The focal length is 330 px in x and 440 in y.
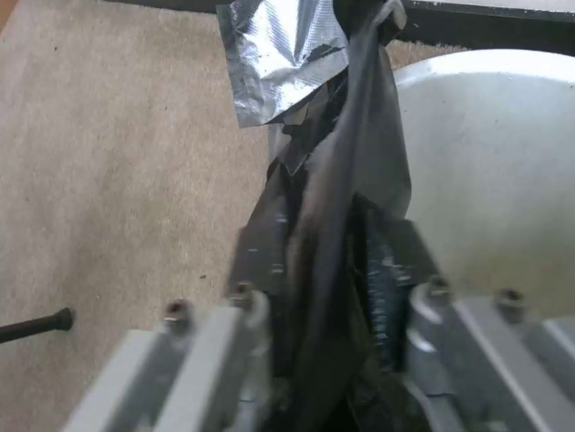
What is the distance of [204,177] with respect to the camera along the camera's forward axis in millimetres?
605

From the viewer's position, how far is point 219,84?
2.149 feet

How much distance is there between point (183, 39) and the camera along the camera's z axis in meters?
0.74

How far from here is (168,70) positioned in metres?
0.73

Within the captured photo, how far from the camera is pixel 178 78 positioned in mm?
710

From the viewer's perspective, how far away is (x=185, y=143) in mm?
649

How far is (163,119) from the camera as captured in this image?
696mm
